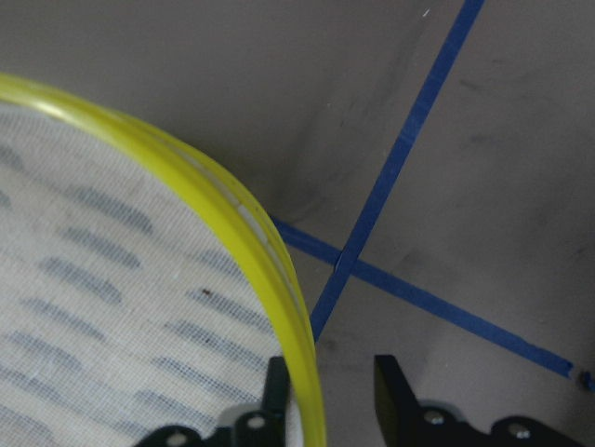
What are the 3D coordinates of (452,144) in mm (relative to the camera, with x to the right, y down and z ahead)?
(85, -43, 245)

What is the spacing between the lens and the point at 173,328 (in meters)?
0.16

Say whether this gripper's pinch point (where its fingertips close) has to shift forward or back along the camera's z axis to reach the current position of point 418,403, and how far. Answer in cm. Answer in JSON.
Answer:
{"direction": "back", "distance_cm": 3.9}

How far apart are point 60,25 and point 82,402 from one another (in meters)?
0.19

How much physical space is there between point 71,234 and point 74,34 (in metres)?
0.14

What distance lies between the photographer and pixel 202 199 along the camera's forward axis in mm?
119

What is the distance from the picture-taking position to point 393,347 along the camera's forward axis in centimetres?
25.1

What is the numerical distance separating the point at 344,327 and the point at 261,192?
91 millimetres

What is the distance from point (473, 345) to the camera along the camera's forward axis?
0.25 metres

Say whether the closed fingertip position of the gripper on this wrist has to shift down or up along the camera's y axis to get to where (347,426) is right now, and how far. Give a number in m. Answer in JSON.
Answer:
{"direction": "down", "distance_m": 0.061}

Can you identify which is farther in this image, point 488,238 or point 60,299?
point 488,238

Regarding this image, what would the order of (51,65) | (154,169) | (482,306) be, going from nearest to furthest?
(154,169) → (51,65) → (482,306)

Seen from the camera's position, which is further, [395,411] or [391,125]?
[391,125]

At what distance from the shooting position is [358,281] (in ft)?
0.81

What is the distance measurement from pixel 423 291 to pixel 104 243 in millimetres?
174

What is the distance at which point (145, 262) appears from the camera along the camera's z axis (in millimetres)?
152

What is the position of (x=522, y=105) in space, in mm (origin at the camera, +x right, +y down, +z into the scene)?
(126, -66, 246)

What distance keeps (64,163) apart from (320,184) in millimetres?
132

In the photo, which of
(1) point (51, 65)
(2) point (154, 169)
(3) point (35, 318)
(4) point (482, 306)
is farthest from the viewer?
(4) point (482, 306)

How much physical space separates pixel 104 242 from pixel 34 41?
0.15 metres

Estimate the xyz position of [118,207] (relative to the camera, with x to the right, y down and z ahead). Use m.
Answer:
(-0.064, -0.005, 0.149)

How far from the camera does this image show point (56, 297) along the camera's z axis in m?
0.15

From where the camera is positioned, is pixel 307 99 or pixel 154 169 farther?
pixel 307 99

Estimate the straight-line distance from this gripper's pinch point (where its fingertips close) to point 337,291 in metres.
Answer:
0.09

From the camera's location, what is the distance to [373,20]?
23.7 centimetres

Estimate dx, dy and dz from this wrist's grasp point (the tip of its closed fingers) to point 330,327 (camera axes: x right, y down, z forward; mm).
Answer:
(5, 1, 88)

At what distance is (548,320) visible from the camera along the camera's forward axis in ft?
0.84
